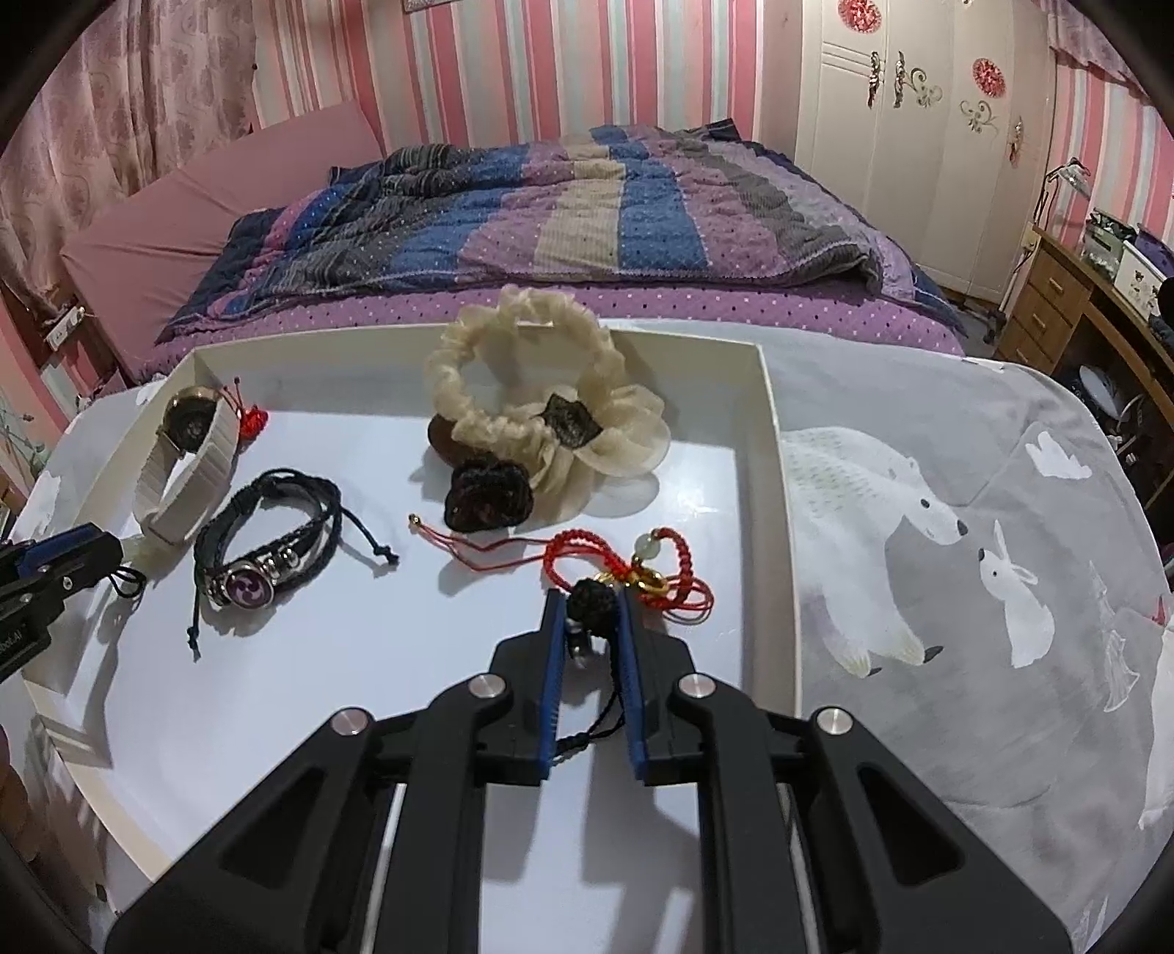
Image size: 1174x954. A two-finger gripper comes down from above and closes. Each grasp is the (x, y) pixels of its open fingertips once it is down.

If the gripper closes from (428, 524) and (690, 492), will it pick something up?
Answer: Yes

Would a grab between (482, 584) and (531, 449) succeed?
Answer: No

